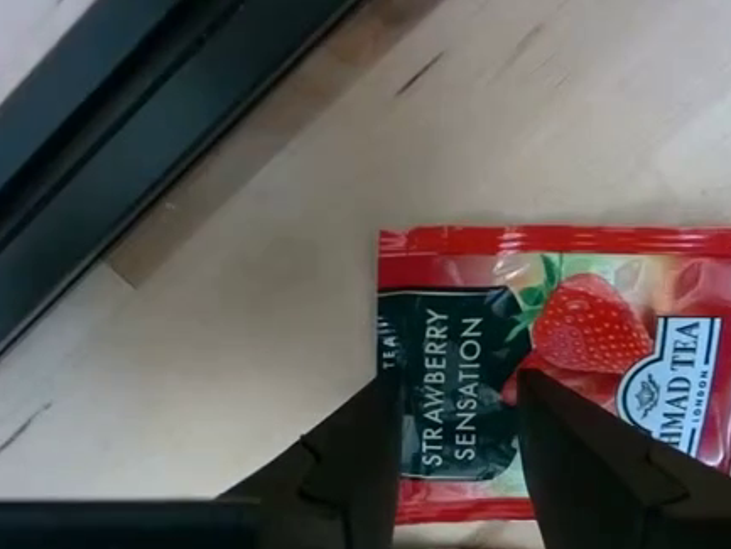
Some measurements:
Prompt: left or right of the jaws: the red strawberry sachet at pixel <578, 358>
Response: right

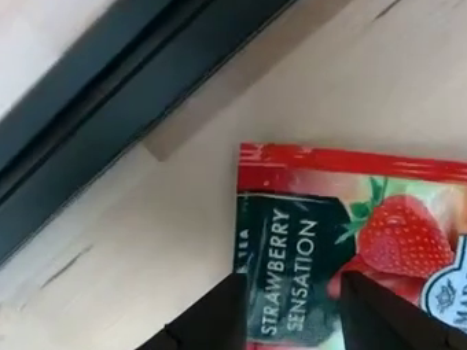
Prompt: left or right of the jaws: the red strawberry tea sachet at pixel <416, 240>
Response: right

